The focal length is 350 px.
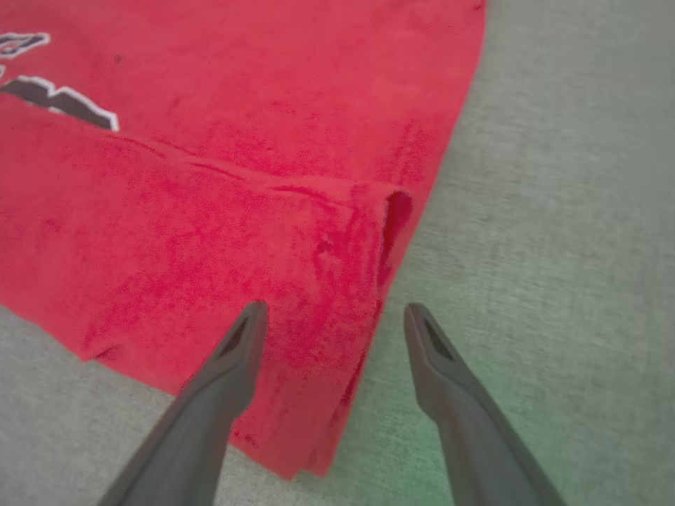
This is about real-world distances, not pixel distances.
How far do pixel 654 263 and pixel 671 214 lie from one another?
23mm

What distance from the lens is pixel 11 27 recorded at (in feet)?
0.655

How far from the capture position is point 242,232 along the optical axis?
5.32 inches

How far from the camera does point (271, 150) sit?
0.154m

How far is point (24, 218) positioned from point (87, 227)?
1.27 inches

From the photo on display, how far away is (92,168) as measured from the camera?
151mm

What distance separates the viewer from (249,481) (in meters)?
0.115

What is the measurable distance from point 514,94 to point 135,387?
0.199 m

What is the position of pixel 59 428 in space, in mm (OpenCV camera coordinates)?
(-109, 69, 126)

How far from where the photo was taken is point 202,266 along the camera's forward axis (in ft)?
0.436

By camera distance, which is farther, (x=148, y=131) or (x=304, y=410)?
(x=148, y=131)

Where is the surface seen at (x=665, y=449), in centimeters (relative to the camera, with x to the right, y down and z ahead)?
(11.0, 6.5, 10.8)

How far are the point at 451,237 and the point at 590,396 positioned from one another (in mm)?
72

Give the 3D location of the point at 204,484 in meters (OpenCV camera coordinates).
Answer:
(-0.025, 0.043, 0.060)

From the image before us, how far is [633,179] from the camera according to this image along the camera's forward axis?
0.460ft

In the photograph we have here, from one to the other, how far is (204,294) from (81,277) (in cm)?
5.3

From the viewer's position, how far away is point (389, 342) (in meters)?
0.125

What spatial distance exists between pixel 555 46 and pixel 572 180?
2.89 inches

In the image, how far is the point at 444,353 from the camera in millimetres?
87
